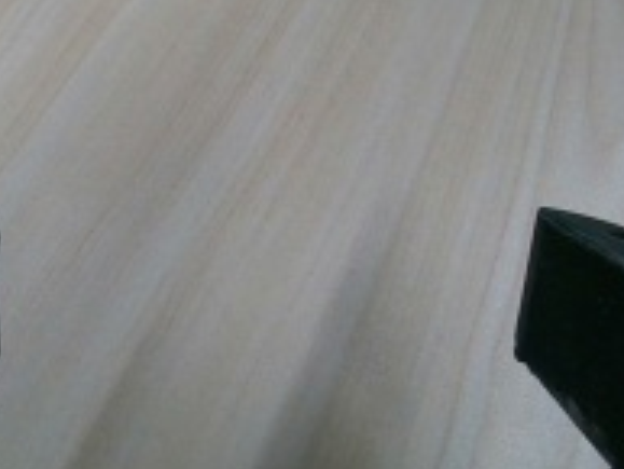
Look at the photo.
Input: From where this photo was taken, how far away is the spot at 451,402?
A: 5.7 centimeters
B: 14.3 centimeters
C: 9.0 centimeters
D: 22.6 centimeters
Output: B
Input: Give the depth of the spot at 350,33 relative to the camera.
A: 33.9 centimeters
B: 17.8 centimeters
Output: B
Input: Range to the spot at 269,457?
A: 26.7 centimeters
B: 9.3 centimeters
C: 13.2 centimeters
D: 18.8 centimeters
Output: C
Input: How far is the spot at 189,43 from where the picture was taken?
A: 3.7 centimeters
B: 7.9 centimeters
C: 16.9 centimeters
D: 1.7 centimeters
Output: C
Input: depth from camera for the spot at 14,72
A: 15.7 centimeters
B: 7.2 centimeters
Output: A
